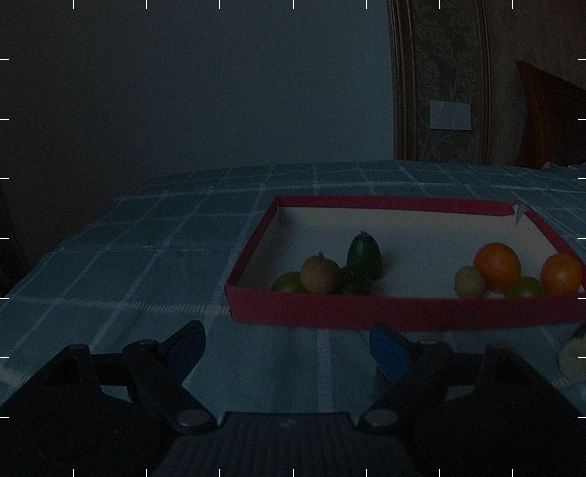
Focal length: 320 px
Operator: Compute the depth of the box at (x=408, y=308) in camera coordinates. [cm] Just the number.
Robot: 19.6
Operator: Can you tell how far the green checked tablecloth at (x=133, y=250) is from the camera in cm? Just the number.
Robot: 35.0
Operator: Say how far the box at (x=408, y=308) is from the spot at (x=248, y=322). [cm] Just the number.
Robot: 11.5
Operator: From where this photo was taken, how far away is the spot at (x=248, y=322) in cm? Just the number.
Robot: 22.9
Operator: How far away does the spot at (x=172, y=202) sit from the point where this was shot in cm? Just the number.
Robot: 50.8
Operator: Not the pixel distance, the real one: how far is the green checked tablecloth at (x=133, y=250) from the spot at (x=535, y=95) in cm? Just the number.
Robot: 133.7
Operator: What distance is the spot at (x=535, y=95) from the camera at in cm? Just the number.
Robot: 85.8
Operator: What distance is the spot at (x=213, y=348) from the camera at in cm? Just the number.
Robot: 21.1
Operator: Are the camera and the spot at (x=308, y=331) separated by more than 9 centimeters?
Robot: Yes.
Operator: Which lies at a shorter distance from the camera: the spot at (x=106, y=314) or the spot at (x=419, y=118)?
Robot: spot at (x=106, y=314)
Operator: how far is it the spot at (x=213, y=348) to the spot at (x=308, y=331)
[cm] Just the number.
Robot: 6.9
